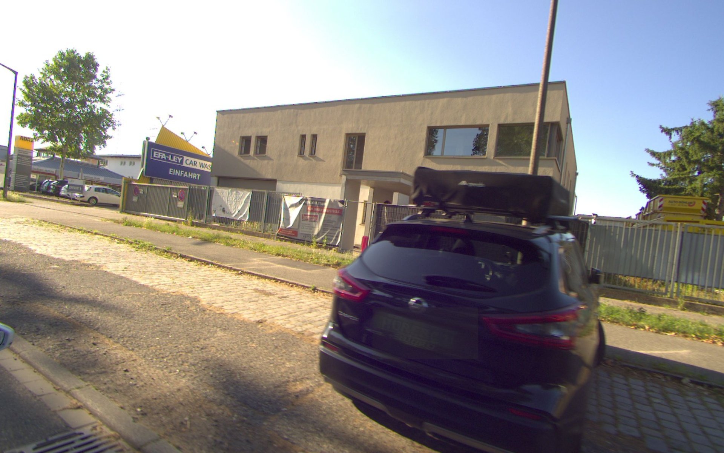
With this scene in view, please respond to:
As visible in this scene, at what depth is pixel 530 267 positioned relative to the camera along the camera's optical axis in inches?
89.2

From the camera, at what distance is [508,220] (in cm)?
295

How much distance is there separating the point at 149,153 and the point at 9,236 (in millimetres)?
17122

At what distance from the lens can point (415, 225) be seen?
10.0ft

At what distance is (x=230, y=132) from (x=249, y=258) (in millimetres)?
18274

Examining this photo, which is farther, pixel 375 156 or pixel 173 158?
pixel 173 158

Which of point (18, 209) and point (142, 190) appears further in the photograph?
point (142, 190)

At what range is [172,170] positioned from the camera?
26795 millimetres

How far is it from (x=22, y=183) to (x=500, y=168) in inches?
1702

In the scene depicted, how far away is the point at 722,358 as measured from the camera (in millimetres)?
5379

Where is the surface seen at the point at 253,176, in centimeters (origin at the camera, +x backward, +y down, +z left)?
(-2443, -379, 721)

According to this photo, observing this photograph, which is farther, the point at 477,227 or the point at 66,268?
the point at 66,268

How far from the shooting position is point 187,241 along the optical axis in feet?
41.0

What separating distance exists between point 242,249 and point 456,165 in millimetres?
10525

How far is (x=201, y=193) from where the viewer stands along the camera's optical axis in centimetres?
1937

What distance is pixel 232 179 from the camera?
26.0 m

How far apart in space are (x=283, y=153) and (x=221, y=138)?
20.3 ft

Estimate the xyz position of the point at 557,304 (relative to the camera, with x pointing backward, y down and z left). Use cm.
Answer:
(-210, 36, -109)

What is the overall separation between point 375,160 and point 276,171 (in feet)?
23.4

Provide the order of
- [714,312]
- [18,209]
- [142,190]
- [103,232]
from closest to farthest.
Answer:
[714,312] → [103,232] → [18,209] → [142,190]

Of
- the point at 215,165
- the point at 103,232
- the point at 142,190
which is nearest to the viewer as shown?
the point at 103,232

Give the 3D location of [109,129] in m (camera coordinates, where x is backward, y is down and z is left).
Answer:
(-38.50, -10.67, 26.30)

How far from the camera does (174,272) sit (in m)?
8.01
